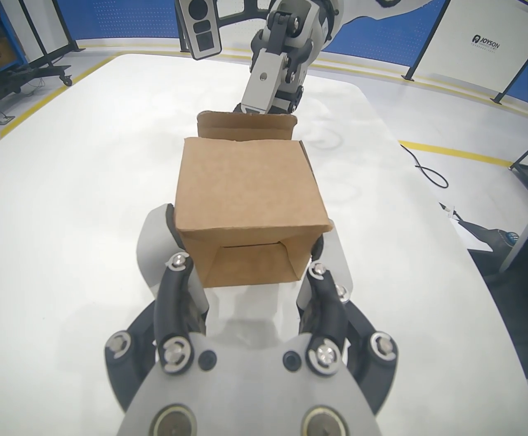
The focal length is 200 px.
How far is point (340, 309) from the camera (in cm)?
7.3
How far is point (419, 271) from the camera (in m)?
0.181
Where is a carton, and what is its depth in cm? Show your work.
Position in the image: (248, 190)
Opposite edges: (173, 213), (324, 205)
Size in the image = sqrt((324 - 173)^2 + (213 - 205)^2) = 151 px
Physical size: about 7.7 cm
Depth = focal length * physical size / size in the image = 200 * 7.7 / 151 = 10.2 cm
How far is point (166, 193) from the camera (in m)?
0.207
